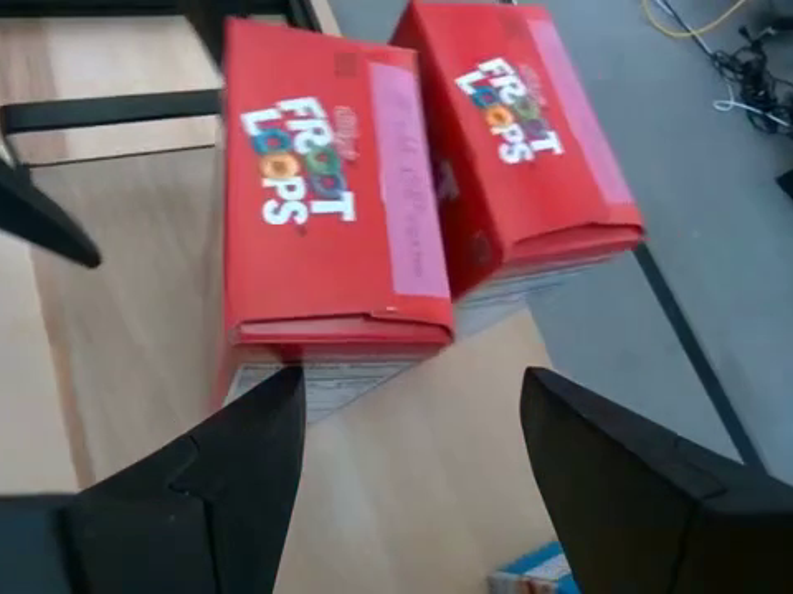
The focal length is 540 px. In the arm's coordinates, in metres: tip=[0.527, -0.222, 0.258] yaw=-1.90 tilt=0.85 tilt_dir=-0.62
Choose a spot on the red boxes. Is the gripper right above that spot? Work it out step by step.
Red boxes: at (326, 182)
Spot straight below the gripper: (305, 466)
Offset right in the picture: about -0.024 m, ignoring height (the point only appears right of the landing spot because of the viewpoint)
Offset up in the picture: about 0.034 m
Picture right, in the arm's axes = (cos(yaw), sin(yaw)) = (cos(-1.90), sin(-1.90)) = (-0.323, -0.946)
Picture up, in the arm's axes = (-sin(yaw), cos(yaw)) = (0.946, -0.323)
Move = offset right * picture right + offset up * picture up = -0.024 * (-0.323, -0.946) + 0.034 * (0.946, -0.323) = (0.040, 0.012) m
Goal = tip + move = (0.527, -0.222) + (0.040, 0.012) = (0.567, -0.210) m
Length of the move = sqrt(0.040^2 + 0.012^2) = 0.042 m
Lined up (within 0.02 m)? 0.042 >= 0.02, so no
